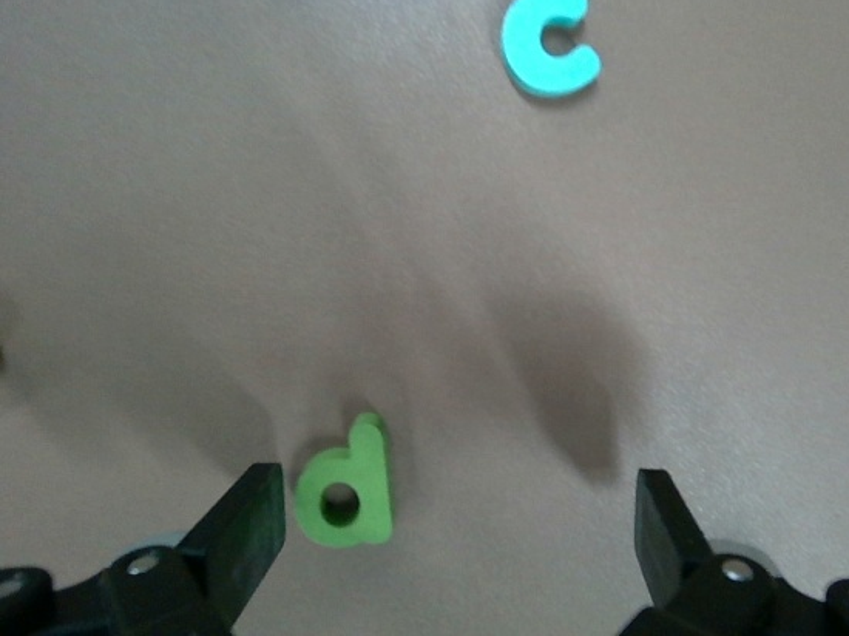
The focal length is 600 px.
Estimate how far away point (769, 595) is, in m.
0.10
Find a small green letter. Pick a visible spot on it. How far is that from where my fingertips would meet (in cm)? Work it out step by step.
Where the fingertips would meet: pixel (461, 498), depth ≈ 16.4 cm
Small green letter: pixel (337, 524), depth ≈ 15.3 cm
Ahead = object depth − fingertip depth = 15.3 − 16.4 = -1.1 cm
Right of the fingertips ≈ -3.1 cm
Down from the fingertips ≈ 0.3 cm
Straight-line distance = √(ahead² + right² + down²) = √((-1.1)² + (-3.1)² + 0.3²) = 3.3 cm
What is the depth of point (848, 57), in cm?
15.0
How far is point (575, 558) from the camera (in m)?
0.16
